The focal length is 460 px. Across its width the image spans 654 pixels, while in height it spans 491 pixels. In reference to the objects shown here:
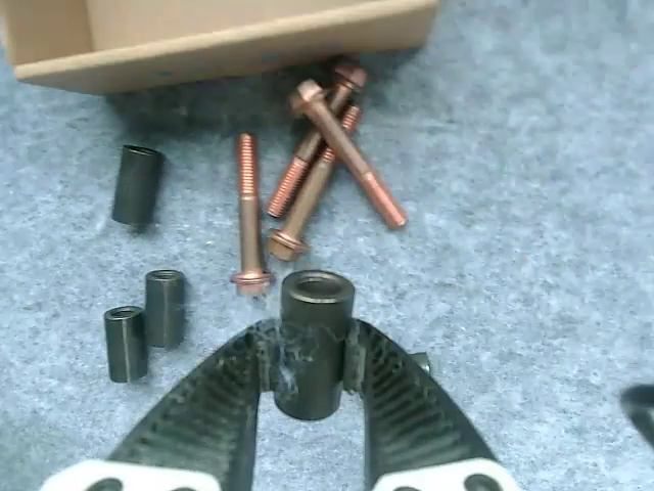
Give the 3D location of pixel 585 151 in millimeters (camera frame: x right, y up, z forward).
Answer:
(103, 40, 195)

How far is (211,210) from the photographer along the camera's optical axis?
221 millimetres

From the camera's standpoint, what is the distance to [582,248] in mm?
202

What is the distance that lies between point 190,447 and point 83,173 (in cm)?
18.9

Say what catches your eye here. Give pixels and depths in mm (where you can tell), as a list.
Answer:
- black sleeve (318,295)
- cardboard box (205,56): 168 mm

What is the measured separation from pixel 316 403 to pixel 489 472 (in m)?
0.051

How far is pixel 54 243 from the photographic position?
235 millimetres

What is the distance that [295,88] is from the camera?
20.5 cm

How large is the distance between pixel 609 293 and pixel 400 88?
0.422ft

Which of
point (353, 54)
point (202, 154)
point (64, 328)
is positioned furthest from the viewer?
point (64, 328)

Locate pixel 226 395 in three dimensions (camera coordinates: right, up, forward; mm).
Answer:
(-23, -30, 94)

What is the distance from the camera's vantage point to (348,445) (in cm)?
23.6

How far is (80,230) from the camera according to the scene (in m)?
0.232

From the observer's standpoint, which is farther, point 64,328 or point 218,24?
point 64,328

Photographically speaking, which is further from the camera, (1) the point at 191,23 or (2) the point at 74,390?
(2) the point at 74,390

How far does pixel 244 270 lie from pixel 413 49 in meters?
0.122

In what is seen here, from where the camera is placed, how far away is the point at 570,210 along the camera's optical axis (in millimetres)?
200

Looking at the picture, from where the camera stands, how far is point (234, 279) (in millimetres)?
212
